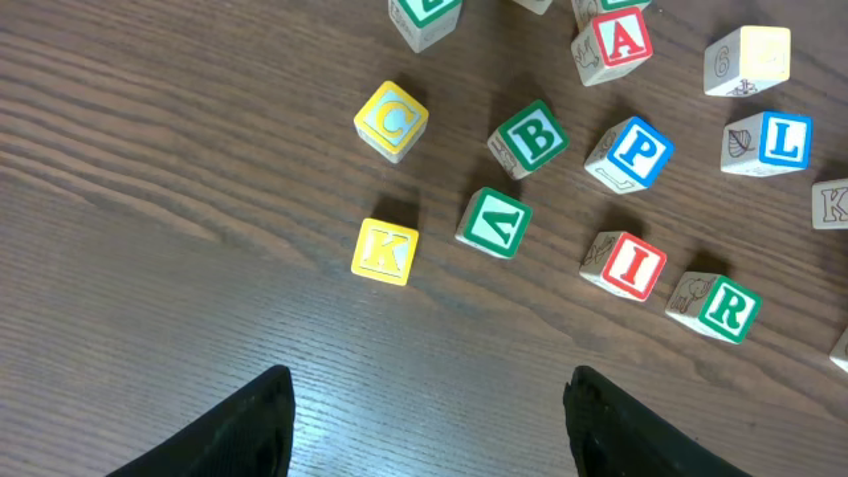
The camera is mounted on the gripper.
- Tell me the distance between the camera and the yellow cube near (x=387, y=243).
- The yellow cube near (x=387, y=243) sits about 22.6 cm away.
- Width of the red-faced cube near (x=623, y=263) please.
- Approximately 4.0 cm.
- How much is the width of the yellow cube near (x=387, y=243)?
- About 3.0 cm.
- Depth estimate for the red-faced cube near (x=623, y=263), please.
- About 23.5 cm.
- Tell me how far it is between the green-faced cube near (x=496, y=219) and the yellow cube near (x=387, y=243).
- Best guess: 5.9 cm.
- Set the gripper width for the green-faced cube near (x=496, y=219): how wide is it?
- That'd be about 3.3 cm.
